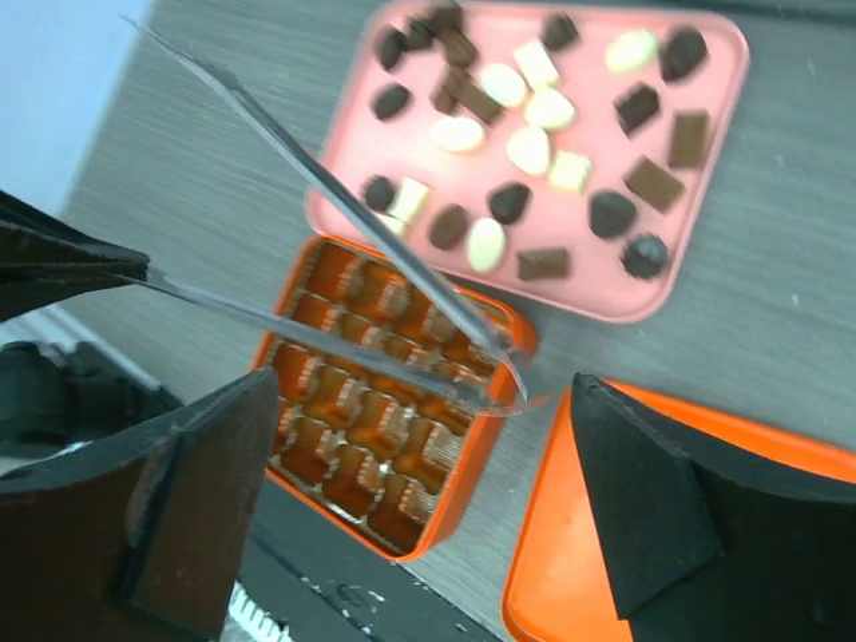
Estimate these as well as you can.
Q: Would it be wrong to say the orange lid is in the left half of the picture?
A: yes
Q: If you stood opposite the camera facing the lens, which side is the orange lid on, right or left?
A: left
